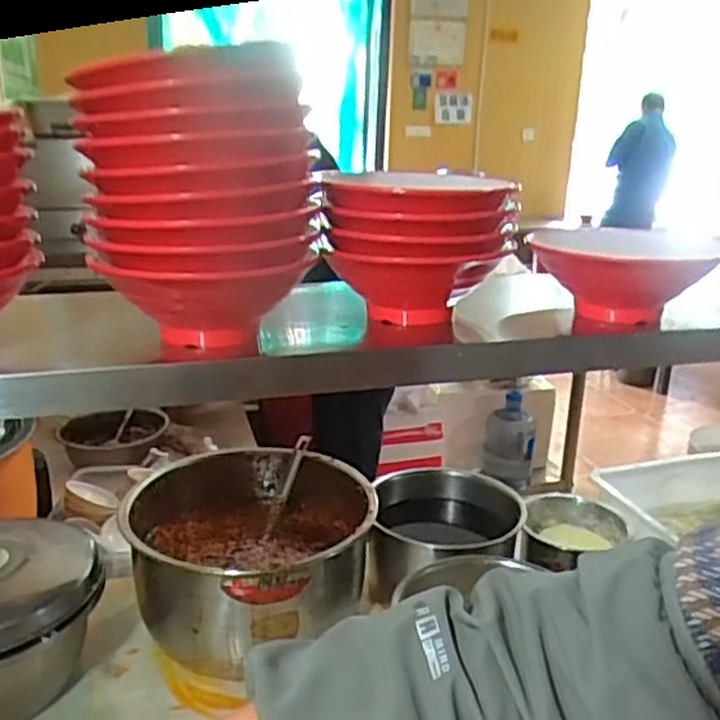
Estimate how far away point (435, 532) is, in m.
0.90
